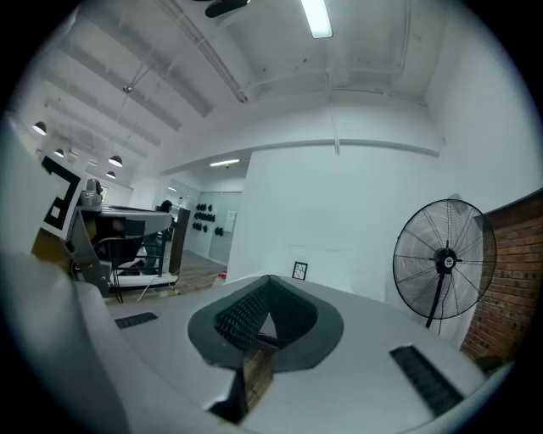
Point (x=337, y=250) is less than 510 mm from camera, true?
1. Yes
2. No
2.
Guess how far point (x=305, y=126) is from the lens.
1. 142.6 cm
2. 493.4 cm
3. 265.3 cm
1.
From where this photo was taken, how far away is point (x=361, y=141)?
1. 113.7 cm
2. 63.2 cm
1.
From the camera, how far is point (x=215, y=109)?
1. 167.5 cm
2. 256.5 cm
2.
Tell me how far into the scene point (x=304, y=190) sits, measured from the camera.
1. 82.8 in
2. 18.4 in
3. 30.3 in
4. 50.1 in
4.
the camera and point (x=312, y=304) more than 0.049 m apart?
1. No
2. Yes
2.
